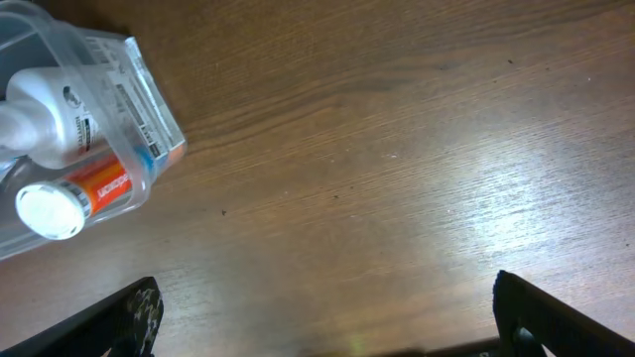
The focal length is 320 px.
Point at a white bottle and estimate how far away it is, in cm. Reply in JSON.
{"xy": [50, 130], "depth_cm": 18.8}
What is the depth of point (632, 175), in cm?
28.9
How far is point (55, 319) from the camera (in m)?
0.40
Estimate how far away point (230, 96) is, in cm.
28.3
